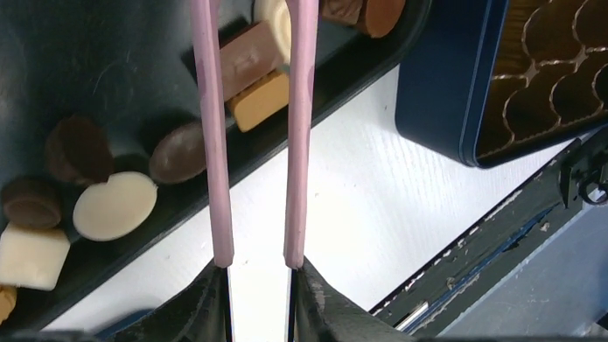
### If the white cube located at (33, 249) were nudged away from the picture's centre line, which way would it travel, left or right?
left

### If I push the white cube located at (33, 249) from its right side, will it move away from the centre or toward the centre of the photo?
away from the centre

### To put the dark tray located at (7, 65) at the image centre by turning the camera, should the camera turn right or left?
left

